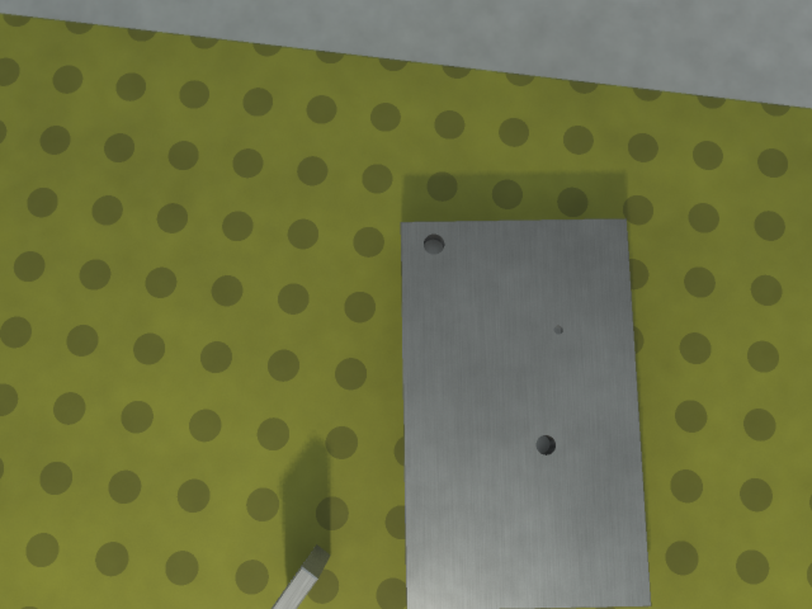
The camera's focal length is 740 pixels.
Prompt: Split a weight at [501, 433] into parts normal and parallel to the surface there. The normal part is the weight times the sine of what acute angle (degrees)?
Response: 90 deg

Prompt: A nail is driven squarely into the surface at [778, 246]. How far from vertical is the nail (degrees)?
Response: 0 deg

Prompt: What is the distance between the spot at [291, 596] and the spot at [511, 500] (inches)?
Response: 5 in

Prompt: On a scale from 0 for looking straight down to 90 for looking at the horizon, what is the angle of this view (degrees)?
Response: 9 deg

